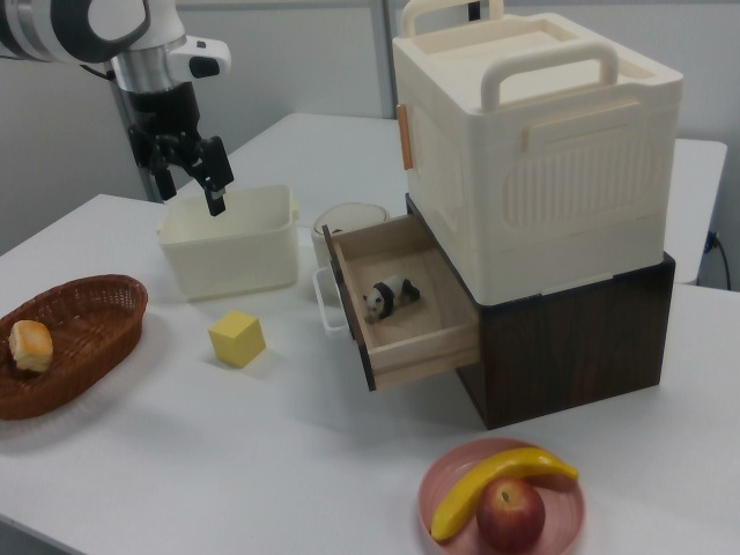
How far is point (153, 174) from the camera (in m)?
0.909
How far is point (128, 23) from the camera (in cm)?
69.6
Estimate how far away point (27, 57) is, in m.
0.715
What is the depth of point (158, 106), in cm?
79.9
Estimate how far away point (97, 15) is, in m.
0.666
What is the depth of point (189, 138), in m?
0.832
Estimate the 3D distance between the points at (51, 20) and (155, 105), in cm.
16.3
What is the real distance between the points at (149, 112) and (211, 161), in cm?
8.6
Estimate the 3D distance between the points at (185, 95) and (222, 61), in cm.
6.1
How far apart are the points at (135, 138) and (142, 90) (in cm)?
11.9
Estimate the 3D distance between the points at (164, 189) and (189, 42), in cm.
21.0
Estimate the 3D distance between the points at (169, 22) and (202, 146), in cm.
13.8
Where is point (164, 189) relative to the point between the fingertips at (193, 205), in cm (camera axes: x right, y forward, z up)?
-4.0, 0.9, 2.2
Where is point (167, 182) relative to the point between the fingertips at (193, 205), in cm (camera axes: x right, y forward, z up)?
-3.7, 0.9, 3.1
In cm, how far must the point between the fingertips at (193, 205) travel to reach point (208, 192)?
6.1
